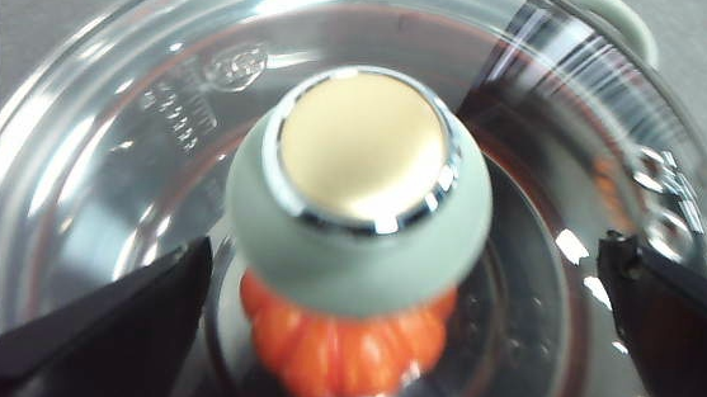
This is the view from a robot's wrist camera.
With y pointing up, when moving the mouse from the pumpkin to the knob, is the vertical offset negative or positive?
Positive.
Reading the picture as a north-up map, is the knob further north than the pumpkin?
Yes.
